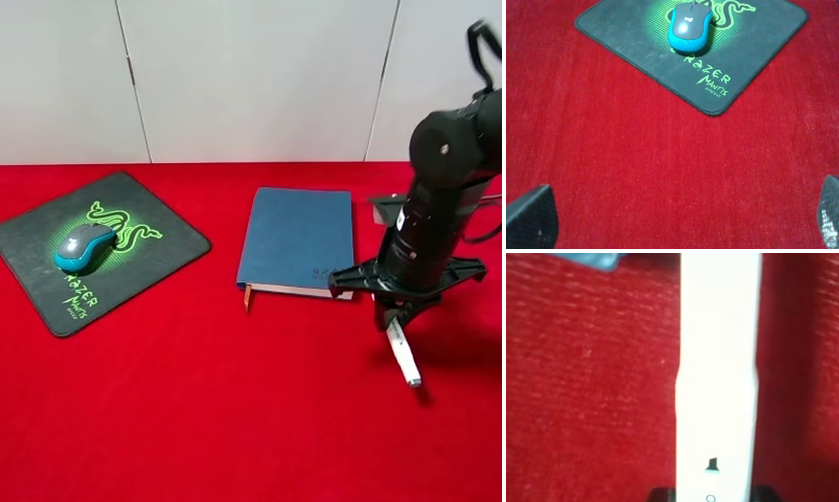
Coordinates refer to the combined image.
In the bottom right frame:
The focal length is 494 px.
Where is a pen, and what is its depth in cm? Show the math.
Pixel: (716, 389)
Edge pixels: (676, 404), (757, 406)
Size in pixels = sqrt((757 - 676)**2 + (406 - 404)**2) = 81 px
Actual size ~ 1.6 cm
Depth = focal length * actual size / size in pixels = 494 * 1.6 / 81 = 9.8 cm
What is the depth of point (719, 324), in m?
0.090
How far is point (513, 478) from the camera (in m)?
0.155
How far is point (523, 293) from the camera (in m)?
0.131
